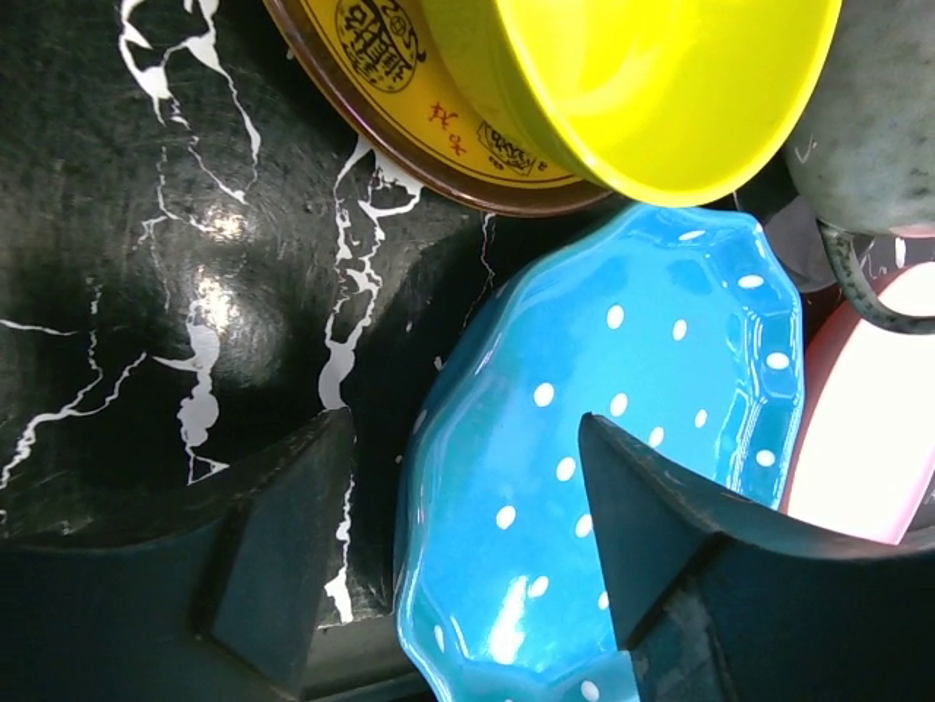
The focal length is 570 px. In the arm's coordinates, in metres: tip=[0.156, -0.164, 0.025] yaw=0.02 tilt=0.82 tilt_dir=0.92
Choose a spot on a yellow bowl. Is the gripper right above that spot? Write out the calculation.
Yellow bowl: pixel (663, 101)
Where the gripper would land: (448, 422)
Offset right in the image ≈ 0.060 m
Offset up in the image ≈ 0.086 m
Image right, in the arm's axes = (cos(yaw), sin(yaw)) = (cos(0.02), sin(0.02)) = (1.000, 0.020)
Image up, in the arm's axes = (-sin(yaw), cos(yaw)) = (-0.020, 1.000)
Move = offset right · image right + offset up · image up = 0.060 · (1.000, 0.020) + 0.086 · (-0.020, 1.000) = (0.058, 0.087) m
Target = tip + move = (0.156, -0.164) + (0.058, 0.087) = (0.214, -0.077) m
Length of the move = √(0.058² + 0.087²) = 0.105 m
Lined up (within 0.02 m)? 0.105 ≥ 0.02, so no
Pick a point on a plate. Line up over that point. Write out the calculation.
Plate: pixel (661, 322)
Where the gripper would land: (448, 422)
Offset right in the image ≈ 0.090 m
Offset up in the image ≈ 0.018 m
Image right, in the arm's axes = (cos(yaw), sin(yaw)) = (cos(0.02), sin(0.02)) = (1.000, 0.020)
Image up, in the arm's axes = (-sin(yaw), cos(yaw)) = (-0.020, 1.000)
Move = offset right · image right + offset up · image up = 0.090 · (1.000, 0.020) + 0.018 · (-0.020, 1.000) = (0.090, 0.020) m
Target = tip + move = (0.156, -0.164) + (0.090, 0.020) = (0.246, -0.144) m
Length of the move = √(0.090² + 0.020²) = 0.092 m
Lined up to begin with (within 0.02 m)? 0.092 ≥ 0.02, so no
